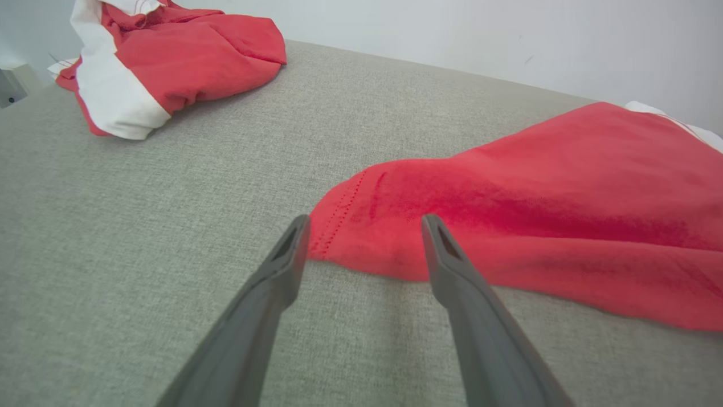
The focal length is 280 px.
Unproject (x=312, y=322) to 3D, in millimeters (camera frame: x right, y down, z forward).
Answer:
(-23, 55, 126)

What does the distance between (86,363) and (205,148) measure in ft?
0.440

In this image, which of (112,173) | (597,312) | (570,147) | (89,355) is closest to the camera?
(89,355)

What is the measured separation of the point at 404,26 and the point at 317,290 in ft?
1.789

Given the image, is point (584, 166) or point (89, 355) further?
point (584, 166)

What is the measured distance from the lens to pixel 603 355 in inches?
5.07

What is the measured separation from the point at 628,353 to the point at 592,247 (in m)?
0.056

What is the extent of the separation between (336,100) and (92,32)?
0.216m

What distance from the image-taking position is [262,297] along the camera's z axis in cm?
7.2

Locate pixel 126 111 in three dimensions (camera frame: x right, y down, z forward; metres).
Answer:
(-0.152, -0.060, 0.175)

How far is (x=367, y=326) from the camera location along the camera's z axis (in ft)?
0.417

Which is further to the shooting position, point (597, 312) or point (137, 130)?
point (137, 130)

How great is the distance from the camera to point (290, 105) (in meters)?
0.235

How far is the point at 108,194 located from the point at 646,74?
2.707 feet

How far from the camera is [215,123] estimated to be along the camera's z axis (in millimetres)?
210

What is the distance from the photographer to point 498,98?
0.298m

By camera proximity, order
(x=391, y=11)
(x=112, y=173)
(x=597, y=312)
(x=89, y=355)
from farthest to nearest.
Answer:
(x=391, y=11), (x=112, y=173), (x=597, y=312), (x=89, y=355)

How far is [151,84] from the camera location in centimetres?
18.4

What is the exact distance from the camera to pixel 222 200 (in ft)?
0.535

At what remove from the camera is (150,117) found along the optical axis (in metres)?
0.183

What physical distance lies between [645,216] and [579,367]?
10.0 cm

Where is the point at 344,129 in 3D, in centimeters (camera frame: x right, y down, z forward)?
(-1.4, -5.7, 21.9)

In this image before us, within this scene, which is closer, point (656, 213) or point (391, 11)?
point (656, 213)
